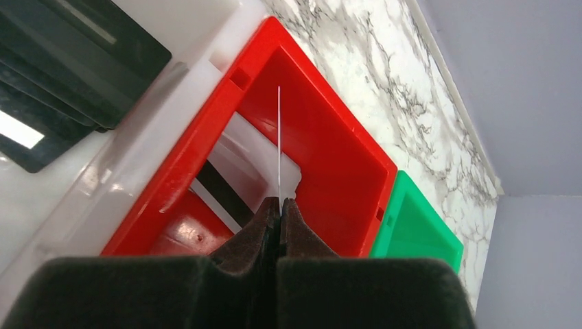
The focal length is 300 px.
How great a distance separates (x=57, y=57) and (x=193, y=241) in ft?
0.377

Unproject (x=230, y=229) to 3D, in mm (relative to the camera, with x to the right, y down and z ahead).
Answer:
(-40, 41, 192)

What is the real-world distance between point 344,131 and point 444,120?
0.318 metres

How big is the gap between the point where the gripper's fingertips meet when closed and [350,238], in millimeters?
50

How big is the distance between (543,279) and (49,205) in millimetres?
638

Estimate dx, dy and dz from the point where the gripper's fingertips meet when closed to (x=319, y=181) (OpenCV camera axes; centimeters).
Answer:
(2.5, -0.8, 6.7)

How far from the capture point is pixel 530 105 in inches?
16.76

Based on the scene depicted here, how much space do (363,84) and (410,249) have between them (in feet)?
0.529

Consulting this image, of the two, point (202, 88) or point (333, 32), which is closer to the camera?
point (202, 88)

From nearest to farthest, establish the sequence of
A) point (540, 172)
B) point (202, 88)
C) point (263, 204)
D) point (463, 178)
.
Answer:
point (202, 88)
point (263, 204)
point (463, 178)
point (540, 172)

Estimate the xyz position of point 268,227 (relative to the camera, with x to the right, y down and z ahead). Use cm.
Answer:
(-0.8, 2.1, 10.1)

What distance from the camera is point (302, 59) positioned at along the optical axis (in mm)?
134

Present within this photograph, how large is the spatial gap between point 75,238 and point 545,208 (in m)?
0.694

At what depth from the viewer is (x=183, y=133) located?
104mm

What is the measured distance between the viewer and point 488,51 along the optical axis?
39.3cm

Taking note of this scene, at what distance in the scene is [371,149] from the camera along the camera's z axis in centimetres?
16.8

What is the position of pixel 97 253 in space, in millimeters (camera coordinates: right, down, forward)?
(-58, 26, 87)

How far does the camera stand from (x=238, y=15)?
0.116 meters

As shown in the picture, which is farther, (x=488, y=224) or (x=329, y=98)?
(x=488, y=224)

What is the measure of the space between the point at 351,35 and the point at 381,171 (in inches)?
6.49

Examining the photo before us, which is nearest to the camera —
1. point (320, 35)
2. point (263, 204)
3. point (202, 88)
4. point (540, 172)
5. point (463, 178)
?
point (202, 88)

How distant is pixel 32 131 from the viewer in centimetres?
13.0

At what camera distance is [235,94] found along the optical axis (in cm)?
11.4

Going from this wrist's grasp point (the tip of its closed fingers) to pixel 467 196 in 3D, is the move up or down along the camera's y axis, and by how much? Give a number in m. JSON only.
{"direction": "down", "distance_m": 0.028}

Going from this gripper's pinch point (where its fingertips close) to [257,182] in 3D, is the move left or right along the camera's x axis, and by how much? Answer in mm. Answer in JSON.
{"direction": "left", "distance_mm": 20}

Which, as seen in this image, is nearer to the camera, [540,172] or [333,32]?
[333,32]

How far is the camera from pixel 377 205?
173 mm
